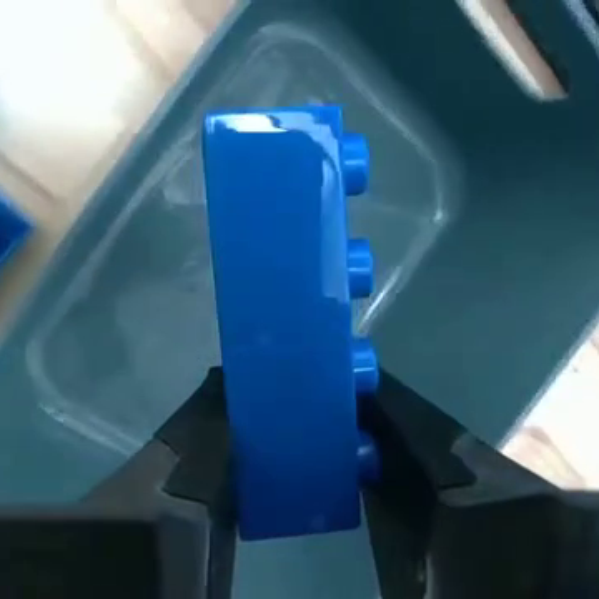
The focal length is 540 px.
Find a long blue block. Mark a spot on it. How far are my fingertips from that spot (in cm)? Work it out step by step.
Where the fingertips would meet: at (283, 394), depth ≈ 10.9 cm
Long blue block: at (272, 316), depth ≈ 7.7 cm
Forward = object depth - fingertip depth = 7.7 - 10.9 = -3.2 cm
Right of the fingertips ≈ -0.5 cm
Down from the fingertips ≈ -1.6 cm
Distance = sqrt(forward^2 + right^2 + down^2) = sqrt((-3.2)^2 + (-0.5)^2 + (-1.6)^2) = 3.6 cm
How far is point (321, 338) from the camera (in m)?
0.077
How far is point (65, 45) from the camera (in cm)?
17.6
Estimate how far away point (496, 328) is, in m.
0.193
